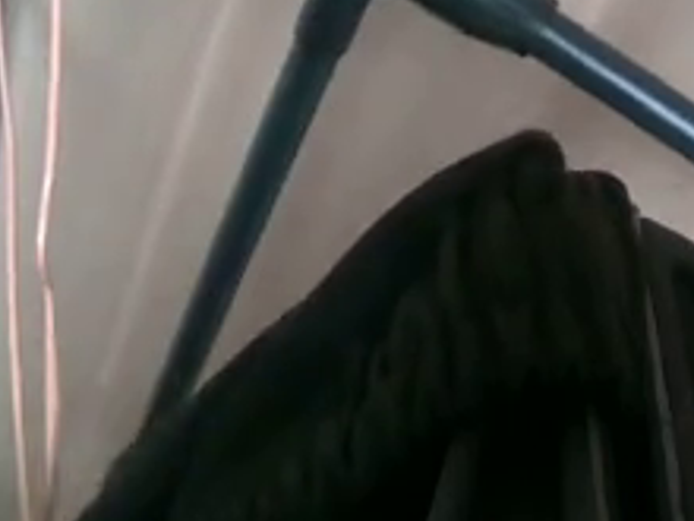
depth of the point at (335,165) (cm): 68.5
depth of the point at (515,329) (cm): 10.2
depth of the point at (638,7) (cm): 59.2
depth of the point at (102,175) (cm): 81.0
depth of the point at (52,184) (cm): 80.3
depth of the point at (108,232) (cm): 85.6
